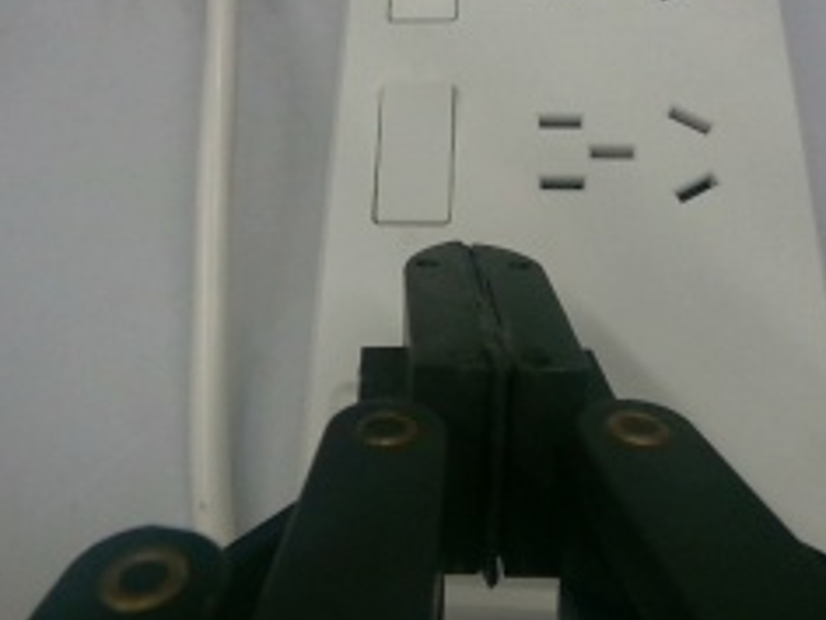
Input: In terms of the image's left and right, which way does the switch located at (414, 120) go to reach the white rectangular plastic power strip?
Output: right
Input: Is the switch more than 3 cm in width?
Output: nope
